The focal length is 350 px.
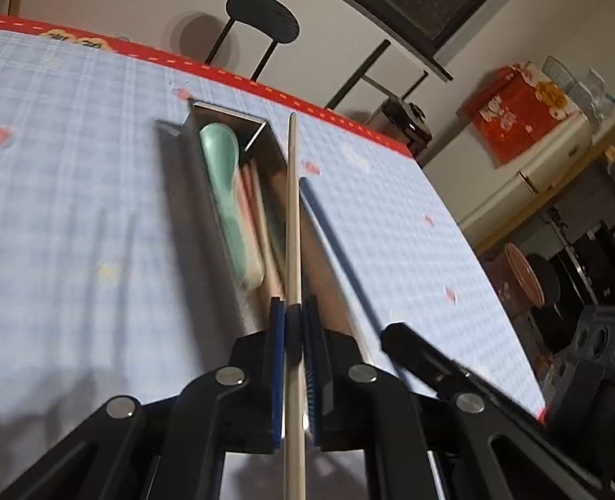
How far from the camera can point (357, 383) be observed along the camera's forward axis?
76mm

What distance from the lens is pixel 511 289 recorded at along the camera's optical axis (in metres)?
1.016

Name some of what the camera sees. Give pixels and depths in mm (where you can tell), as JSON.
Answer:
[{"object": "steel tray", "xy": [211, 220], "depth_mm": 241}, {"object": "cream chopstick", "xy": [294, 222]}]

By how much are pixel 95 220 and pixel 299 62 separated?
130.3cm

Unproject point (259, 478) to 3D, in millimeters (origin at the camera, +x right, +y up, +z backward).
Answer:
(-28, -145, -183)

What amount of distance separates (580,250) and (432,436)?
3982 millimetres

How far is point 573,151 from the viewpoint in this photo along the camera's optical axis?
147.1cm

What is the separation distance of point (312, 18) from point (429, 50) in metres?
0.765

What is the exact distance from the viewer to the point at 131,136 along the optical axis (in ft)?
0.898

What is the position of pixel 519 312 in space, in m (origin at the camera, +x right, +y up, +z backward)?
(0.733, -0.228, -1.032)

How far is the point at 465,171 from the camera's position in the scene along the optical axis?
180.2 centimetres

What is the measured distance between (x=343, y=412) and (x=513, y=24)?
2.122 metres

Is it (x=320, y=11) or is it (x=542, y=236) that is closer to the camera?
(x=320, y=11)

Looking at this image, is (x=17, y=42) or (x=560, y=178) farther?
(x=560, y=178)

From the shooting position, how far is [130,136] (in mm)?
273

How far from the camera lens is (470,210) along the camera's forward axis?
1779 millimetres

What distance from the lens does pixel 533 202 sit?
185.8cm

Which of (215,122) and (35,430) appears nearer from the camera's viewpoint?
(35,430)
